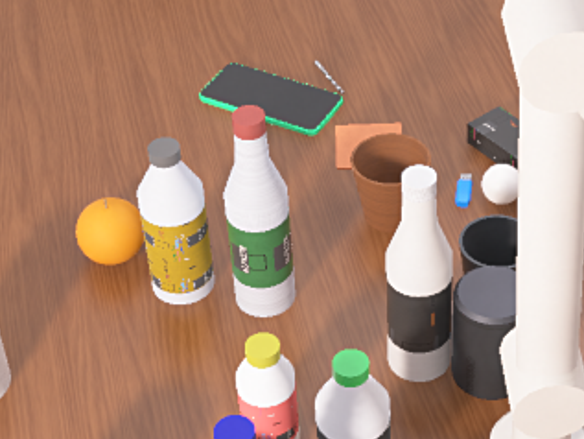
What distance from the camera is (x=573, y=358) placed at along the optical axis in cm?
119.2

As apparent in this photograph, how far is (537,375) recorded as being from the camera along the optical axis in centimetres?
119.6

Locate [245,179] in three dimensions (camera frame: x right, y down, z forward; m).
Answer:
(-0.042, -0.037, 1.365)

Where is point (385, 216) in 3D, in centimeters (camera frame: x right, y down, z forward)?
(9.7, -0.3, 152.9)

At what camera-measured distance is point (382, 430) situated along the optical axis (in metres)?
1.23

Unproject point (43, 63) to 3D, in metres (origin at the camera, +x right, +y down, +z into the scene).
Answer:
(-0.299, -0.188, 1.803)

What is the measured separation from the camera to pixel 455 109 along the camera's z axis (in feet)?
5.56

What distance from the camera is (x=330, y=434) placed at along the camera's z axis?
122.1 cm

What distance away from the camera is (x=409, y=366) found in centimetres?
138.3

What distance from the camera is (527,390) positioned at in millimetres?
1192

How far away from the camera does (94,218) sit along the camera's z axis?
1.50 metres

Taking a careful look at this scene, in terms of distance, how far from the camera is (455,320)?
4.370 feet
